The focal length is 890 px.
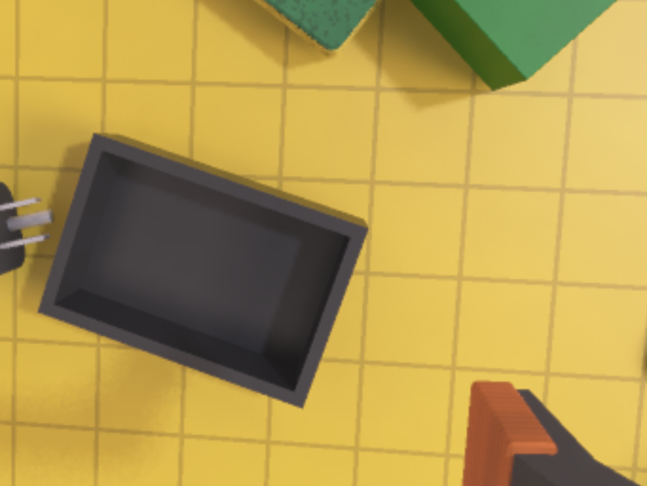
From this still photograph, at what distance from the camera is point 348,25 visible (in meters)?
0.277

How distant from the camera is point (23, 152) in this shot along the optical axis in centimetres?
31.2

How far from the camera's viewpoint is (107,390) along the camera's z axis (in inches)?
12.65

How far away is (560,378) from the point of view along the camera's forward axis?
0.321 m

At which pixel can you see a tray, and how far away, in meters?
(202, 266), 0.313 meters

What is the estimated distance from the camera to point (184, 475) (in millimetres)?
325

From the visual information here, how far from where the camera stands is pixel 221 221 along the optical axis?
0.311 m
